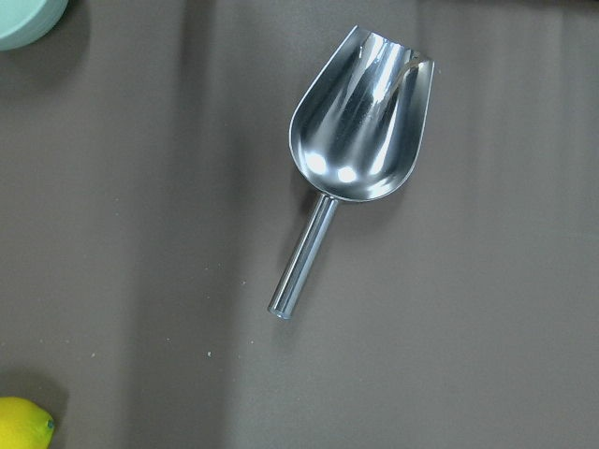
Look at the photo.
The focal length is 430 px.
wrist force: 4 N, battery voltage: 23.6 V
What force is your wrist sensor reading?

My wrist force reading is 4 N.

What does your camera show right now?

I see a shiny metal scoop lying on a grey-brown surface, with part of a yellow object at the lower left and part of a pale green rounded object at the upper left.

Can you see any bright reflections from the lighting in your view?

Yes, there are bright highlights on the shiny metal.

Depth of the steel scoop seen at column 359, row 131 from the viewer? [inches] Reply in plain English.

Looks like 13 inches.

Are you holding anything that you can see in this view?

No, I can't see my gripper holding or touching anything here.

